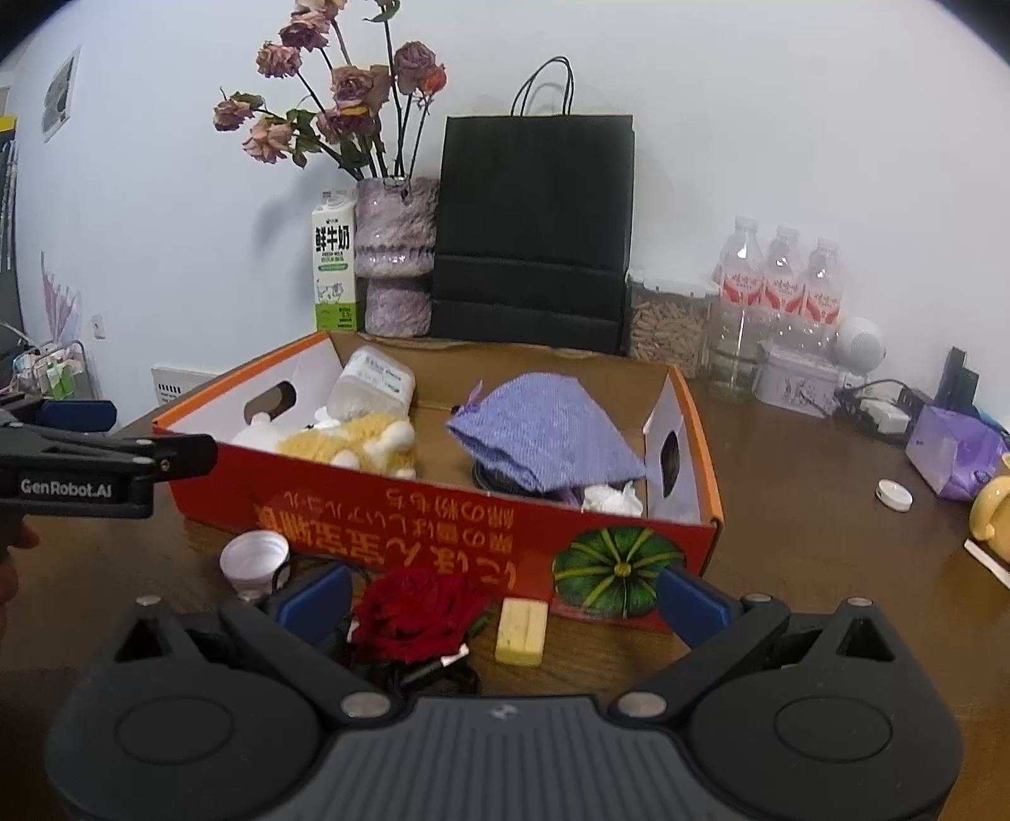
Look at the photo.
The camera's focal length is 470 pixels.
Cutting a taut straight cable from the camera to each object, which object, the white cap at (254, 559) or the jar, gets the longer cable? the jar
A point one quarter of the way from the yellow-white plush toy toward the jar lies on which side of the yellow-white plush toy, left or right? right
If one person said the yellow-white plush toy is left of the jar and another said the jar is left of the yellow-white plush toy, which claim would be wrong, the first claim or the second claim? the second claim
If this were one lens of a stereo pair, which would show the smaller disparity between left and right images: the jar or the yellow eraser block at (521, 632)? the jar
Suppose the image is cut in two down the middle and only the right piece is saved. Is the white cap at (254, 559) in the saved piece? no
